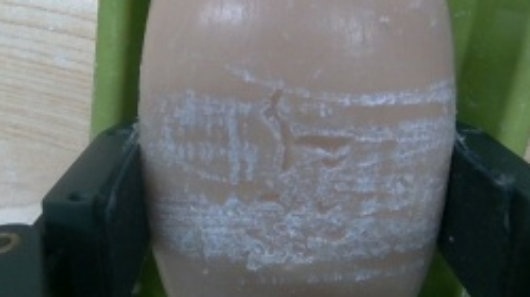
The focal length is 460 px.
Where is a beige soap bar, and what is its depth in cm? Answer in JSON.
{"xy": [297, 102], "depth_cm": 7.0}
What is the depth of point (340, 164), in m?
0.074
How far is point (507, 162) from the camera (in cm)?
7.7
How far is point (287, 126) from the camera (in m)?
0.071
